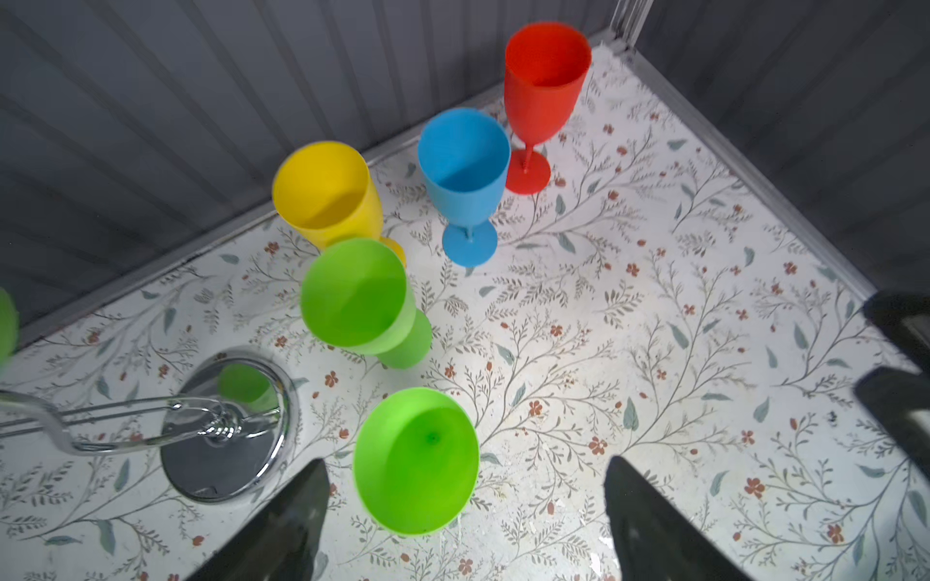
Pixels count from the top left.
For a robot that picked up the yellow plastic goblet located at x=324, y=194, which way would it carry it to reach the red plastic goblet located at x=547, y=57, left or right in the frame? right
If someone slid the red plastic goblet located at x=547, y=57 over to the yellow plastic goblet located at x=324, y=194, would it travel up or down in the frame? down
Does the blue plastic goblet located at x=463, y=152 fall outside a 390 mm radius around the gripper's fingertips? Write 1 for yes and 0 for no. 0
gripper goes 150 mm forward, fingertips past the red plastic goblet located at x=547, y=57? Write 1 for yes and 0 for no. 0
